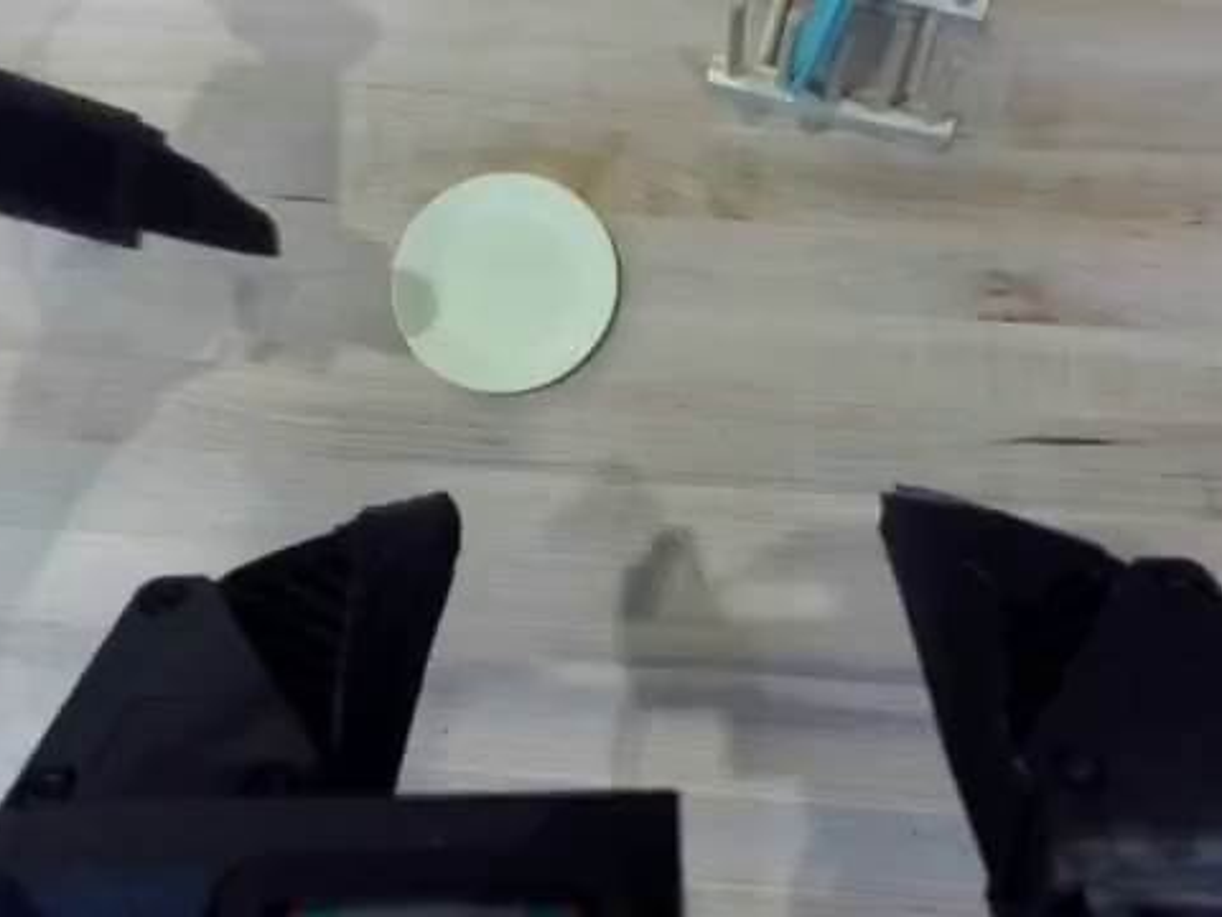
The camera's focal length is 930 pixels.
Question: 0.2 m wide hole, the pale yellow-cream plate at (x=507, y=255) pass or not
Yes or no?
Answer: Yes

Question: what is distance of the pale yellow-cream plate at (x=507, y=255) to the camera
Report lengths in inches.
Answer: 18.8 in

